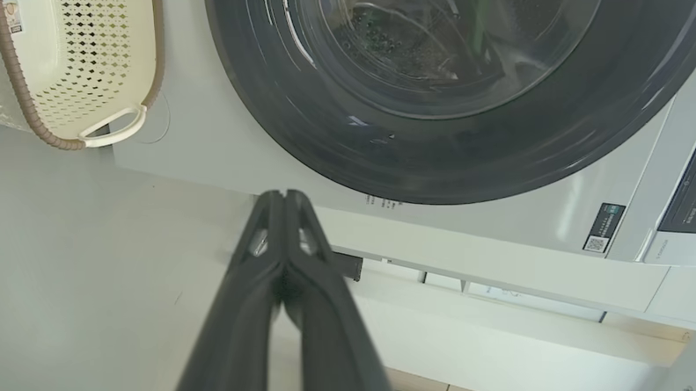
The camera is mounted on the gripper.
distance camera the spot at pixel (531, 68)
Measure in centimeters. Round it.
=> 45 cm
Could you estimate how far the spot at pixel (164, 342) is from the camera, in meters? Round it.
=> 0.98 m
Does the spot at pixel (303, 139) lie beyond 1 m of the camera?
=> No
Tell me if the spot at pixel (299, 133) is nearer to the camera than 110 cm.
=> Yes
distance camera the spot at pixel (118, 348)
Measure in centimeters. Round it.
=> 79 cm
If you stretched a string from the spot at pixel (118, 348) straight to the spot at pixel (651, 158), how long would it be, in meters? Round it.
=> 0.87 m
